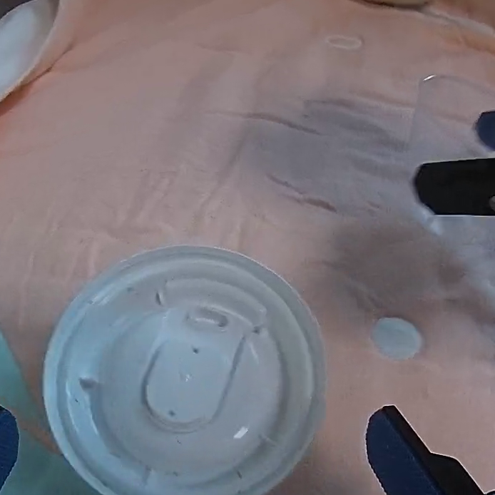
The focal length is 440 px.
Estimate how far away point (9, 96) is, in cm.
25.5
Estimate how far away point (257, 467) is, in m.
0.135
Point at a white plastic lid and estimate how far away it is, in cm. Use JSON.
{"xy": [182, 378], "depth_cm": 15.4}
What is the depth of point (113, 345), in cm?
16.1
